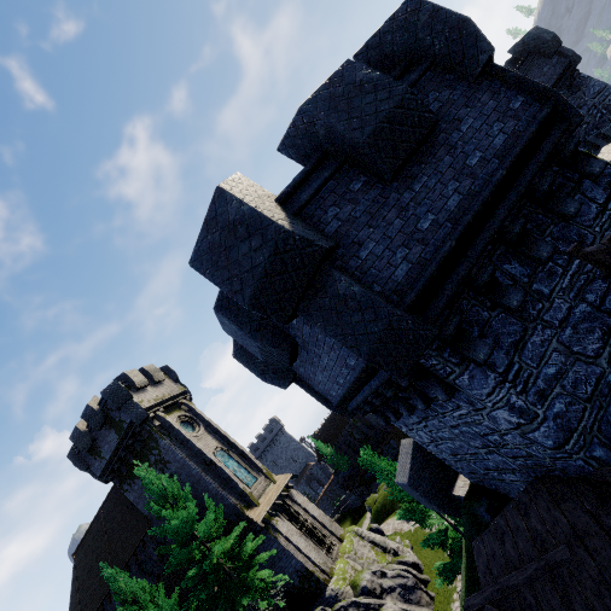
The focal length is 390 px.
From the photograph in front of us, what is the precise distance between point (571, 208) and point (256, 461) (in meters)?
28.4

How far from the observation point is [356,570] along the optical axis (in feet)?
84.3

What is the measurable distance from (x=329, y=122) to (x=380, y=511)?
142ft

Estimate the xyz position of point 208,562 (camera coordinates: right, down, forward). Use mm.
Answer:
(-4726, 12413, 18124)

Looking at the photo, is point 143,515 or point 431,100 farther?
point 143,515

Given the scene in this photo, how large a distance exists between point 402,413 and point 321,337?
136 inches

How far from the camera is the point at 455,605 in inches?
852

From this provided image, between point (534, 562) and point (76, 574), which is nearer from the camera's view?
point (534, 562)

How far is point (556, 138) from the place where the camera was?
6.70 metres

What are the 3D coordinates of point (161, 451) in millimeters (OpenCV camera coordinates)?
(-10392, 10449, 26837)

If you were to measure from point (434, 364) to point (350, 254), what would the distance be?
2005 mm

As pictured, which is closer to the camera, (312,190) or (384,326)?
(384,326)

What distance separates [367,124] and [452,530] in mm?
18632

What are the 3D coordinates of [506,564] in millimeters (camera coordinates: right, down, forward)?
(2880, 3738, 5707)

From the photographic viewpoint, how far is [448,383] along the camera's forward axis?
589 cm

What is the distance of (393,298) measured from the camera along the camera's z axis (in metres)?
5.42

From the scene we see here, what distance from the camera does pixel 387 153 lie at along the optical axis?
592 centimetres

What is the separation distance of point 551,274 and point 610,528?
341 cm

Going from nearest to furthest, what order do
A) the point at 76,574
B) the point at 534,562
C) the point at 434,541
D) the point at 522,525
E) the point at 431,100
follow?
1. the point at 534,562
2. the point at 522,525
3. the point at 431,100
4. the point at 434,541
5. the point at 76,574

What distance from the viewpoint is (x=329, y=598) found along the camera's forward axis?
23187mm

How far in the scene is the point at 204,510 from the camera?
2604 cm

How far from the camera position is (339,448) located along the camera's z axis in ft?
217

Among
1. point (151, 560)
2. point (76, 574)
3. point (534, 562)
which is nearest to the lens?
point (534, 562)
